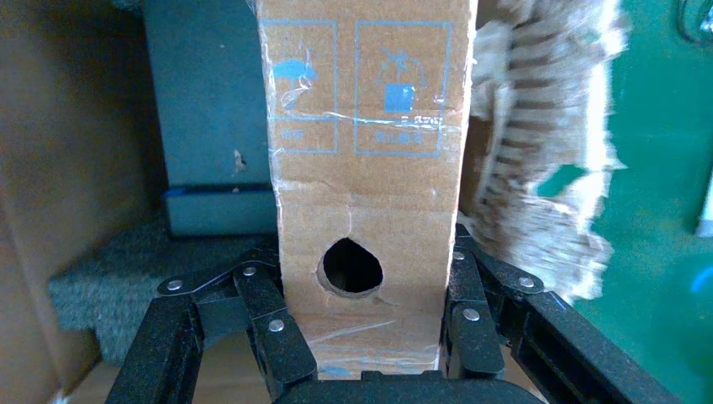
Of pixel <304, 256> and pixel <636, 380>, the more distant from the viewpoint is pixel <304, 256>.
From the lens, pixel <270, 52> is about 9 cm away.
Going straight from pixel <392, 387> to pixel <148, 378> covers 5 cm.
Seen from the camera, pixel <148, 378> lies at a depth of 8 cm.
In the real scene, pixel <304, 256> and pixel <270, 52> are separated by 5 cm, point to point.
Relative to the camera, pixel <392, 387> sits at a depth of 7 cm.
